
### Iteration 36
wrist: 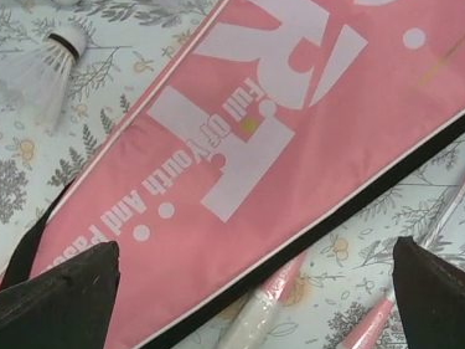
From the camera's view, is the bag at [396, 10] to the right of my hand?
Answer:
yes

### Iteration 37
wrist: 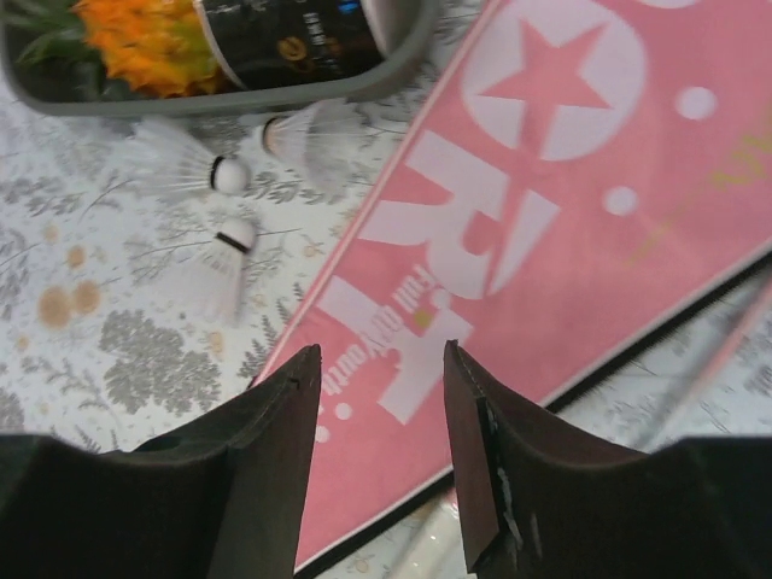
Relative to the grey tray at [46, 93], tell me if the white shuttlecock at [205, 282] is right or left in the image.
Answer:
right
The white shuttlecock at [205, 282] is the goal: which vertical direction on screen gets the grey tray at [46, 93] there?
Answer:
down
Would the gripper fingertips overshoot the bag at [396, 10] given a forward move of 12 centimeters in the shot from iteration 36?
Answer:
no
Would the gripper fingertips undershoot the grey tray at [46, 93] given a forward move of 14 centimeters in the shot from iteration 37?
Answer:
yes
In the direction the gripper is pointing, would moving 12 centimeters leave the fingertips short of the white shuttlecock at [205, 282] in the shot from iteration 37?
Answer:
yes
